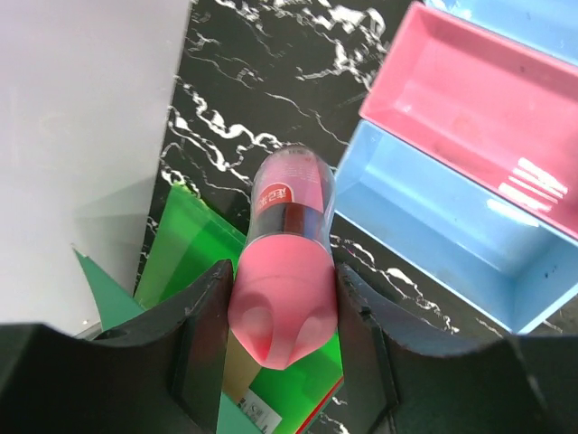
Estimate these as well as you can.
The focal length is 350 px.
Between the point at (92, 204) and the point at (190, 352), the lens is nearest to the point at (190, 352).
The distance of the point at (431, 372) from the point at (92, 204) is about forty-six centimetres.
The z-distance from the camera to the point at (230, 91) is thirty-eight centimetres.
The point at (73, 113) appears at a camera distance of thirty-four centimetres.
